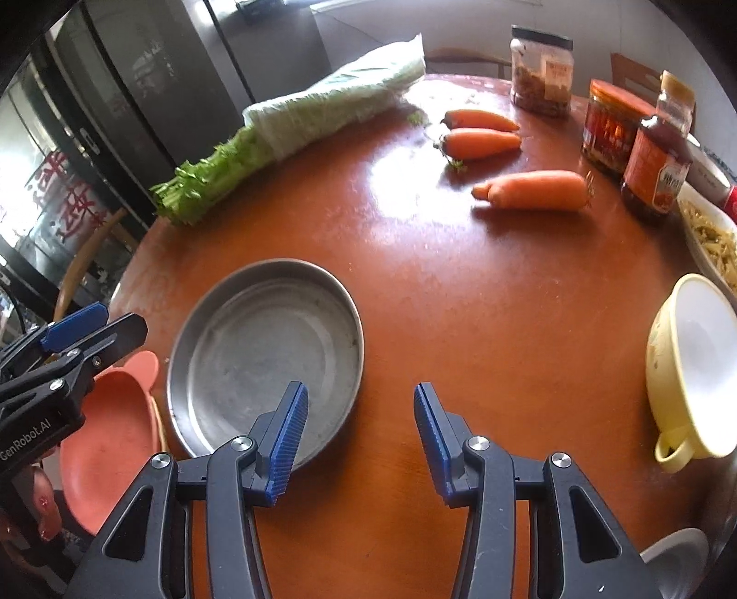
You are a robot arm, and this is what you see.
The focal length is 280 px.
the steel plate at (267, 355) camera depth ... 17.3 cm
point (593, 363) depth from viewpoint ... 12.5 cm
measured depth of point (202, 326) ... 18.7 cm
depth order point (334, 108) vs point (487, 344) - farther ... point (334, 108)
